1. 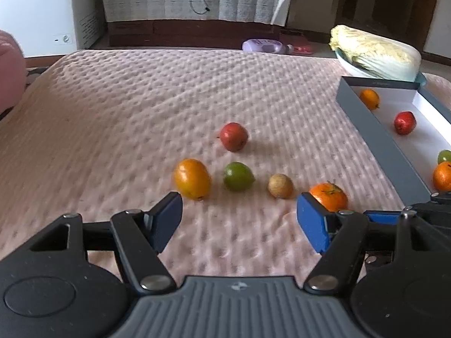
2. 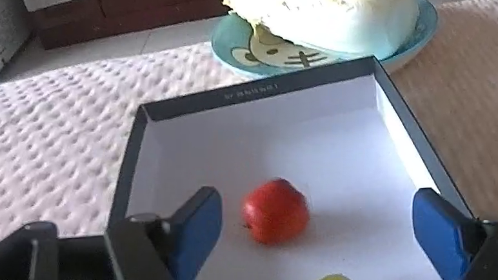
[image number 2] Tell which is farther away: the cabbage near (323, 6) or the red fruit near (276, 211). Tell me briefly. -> I'd go with the cabbage.
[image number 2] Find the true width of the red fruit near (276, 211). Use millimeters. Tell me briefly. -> About 36 mm.
